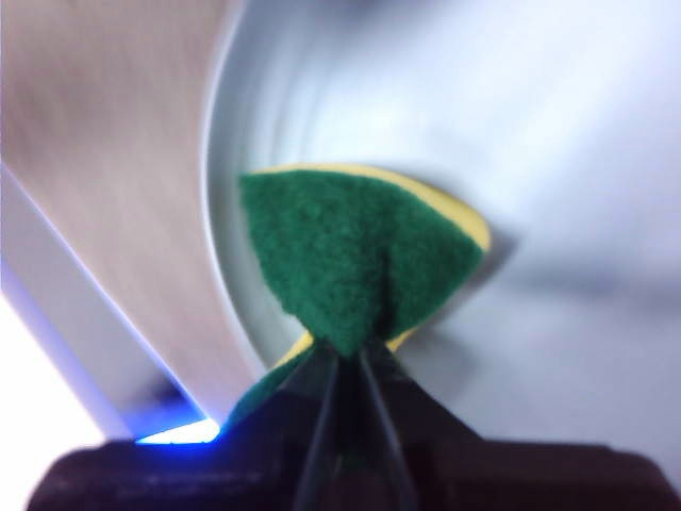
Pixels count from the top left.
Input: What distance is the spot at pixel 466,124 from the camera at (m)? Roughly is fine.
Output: 0.19 meters
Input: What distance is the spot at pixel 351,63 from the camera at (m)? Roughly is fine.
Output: 0.19 meters
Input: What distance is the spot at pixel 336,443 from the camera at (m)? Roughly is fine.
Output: 0.12 meters
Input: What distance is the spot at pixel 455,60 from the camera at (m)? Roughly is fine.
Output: 0.18 meters
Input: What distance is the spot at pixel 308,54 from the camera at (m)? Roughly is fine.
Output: 0.19 meters
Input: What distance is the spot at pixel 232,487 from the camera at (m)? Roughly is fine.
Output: 0.05 meters
